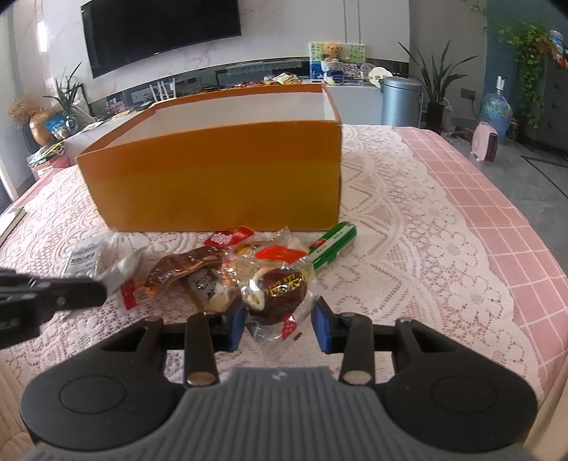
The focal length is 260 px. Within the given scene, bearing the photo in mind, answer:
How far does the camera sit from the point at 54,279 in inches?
5.52

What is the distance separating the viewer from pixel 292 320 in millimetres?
119

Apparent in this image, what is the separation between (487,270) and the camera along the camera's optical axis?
0.700ft

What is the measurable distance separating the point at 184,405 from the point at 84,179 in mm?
316

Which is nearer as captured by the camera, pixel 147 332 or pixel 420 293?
pixel 147 332

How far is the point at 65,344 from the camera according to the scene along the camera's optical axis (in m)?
0.184

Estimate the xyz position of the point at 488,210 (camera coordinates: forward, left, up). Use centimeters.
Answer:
(28.7, -29.1, 4.1)

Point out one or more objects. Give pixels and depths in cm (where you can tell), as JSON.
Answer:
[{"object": "lace cloth", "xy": [408, 220]}, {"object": "white label", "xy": [85, 259], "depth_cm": 24.5}]

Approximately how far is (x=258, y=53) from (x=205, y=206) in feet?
5.812

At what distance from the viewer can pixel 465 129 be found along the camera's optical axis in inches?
62.65

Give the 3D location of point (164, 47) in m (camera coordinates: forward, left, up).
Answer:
(1.354, 0.793, 1.319)

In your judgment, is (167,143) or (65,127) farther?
(65,127)

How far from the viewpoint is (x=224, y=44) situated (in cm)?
145.4

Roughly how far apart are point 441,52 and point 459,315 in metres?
2.203

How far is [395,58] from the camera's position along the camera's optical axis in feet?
4.849

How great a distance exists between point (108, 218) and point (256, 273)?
273mm

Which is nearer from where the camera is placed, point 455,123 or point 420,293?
point 420,293

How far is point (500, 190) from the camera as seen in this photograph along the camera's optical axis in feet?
3.413
